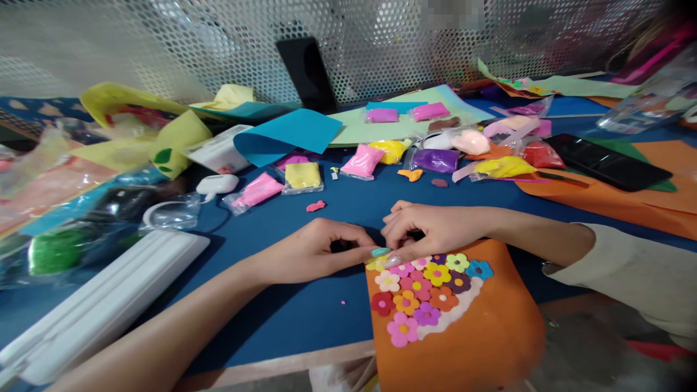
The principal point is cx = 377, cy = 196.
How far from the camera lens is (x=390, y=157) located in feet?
0.925

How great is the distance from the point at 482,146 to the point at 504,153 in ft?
0.126

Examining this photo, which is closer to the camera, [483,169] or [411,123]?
[483,169]

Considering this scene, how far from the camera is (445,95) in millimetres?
410

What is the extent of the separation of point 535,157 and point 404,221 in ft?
0.839

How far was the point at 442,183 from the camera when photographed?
25.2 centimetres

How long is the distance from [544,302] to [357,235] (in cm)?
18.7

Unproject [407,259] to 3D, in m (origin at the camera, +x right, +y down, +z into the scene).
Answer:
(0.028, 0.078, 0.160)

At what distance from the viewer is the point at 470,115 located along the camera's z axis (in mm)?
334

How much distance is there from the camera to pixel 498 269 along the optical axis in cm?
17.0

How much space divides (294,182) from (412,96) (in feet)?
1.322

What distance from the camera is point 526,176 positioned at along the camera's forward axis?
256mm

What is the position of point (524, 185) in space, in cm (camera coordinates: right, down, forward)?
(20.8, -2.1, 24.4)

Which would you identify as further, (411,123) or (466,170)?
(411,123)

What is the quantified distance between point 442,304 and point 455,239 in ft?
0.274

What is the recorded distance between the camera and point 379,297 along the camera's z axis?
162 millimetres

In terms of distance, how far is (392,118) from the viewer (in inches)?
14.42

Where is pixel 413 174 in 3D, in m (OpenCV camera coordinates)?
(0.054, -0.043, 0.262)

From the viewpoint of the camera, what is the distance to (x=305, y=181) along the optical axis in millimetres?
268

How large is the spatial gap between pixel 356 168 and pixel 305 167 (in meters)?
0.089
